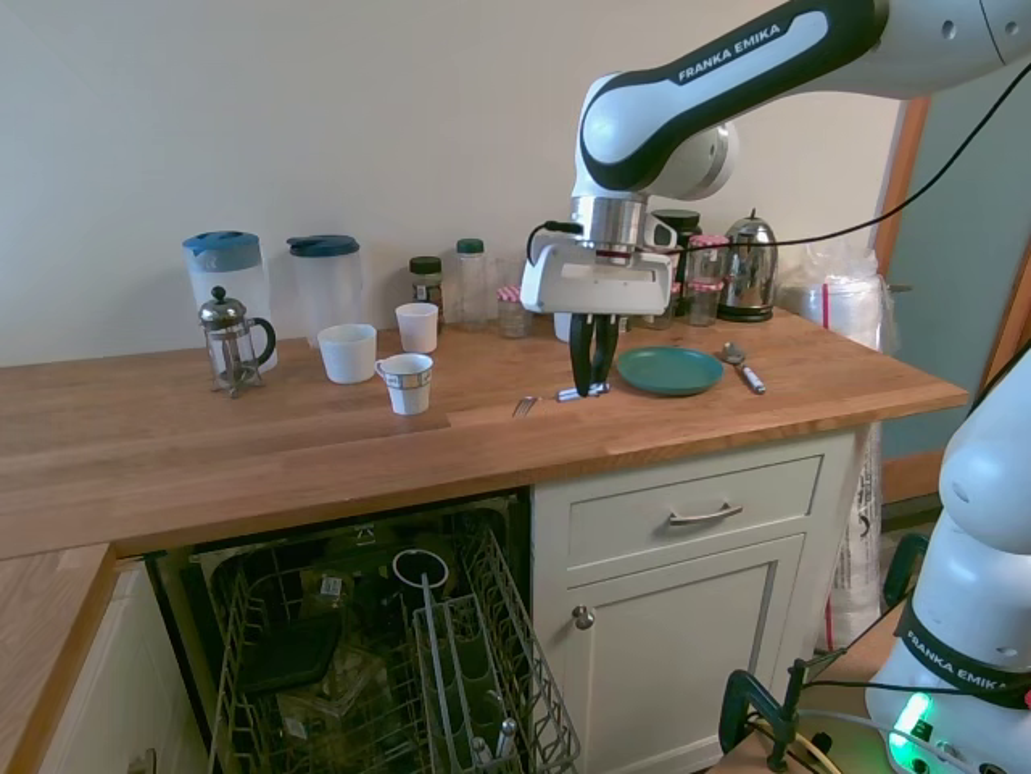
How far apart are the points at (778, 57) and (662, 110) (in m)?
0.09
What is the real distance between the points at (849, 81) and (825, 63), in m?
0.03
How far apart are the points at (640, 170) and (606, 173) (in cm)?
3.2
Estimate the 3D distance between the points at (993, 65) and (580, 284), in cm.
38.6
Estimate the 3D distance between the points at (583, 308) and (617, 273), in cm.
6.2
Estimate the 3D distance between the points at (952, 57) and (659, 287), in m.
0.36
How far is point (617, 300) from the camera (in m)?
0.74
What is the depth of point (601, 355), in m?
0.76
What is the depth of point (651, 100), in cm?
54.2
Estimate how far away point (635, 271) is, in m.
0.75
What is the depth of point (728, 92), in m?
0.51
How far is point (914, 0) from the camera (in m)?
0.45
